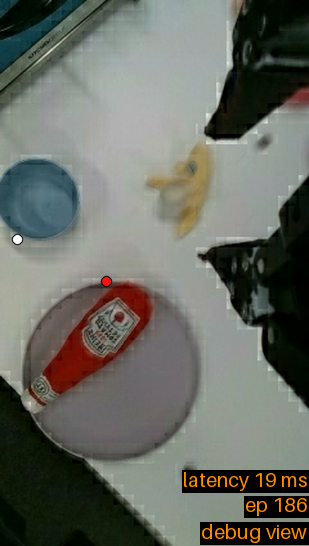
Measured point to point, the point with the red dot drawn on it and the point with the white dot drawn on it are 147 millimeters apart.
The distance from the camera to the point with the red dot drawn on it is 594 millimeters.
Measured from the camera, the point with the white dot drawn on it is 596 millimeters away.
